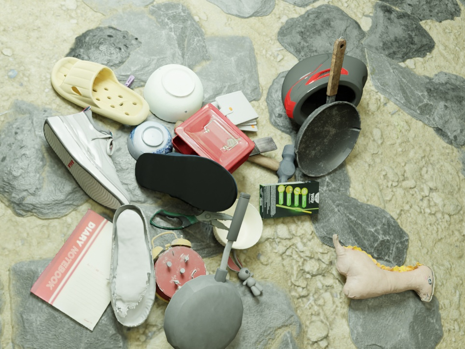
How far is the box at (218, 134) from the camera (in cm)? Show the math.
Edges: (186, 119), (238, 167)
True span across the view ~ 16.4 cm
Apparent span = sqrt((238 - 186)**2 + (167 - 119)**2) = 71 px
Focal length ~ 440 px
Depth = focal length * true span / apparent span = 440 * 16.4 / 71 = 101.6 cm
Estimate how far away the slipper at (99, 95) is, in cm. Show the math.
Edges: (52, 69), (149, 110)
True span across the view ~ 25.0 cm
Apparent span = sqrt((149 - 52)**2 + (110 - 69)**2) = 105 px
Depth = focal length * true span / apparent span = 440 * 25.0 / 105 = 104.8 cm
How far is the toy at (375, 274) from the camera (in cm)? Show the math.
Edges: (336, 263), (432, 297)
True span across the view ~ 24.8 cm
Apparent span = sqrt((432 - 336)**2 + (297 - 263)**2) = 102 px
Depth = focal length * true span / apparent span = 440 * 24.8 / 102 = 107.0 cm
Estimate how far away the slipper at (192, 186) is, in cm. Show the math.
Edges: (137, 158), (237, 196)
True span across the view ~ 23.6 cm
Apparent span = sqrt((237 - 137)**2 + (196 - 158)**2) = 107 px
Depth = focal length * true span / apparent span = 440 * 23.6 / 107 = 97.0 cm
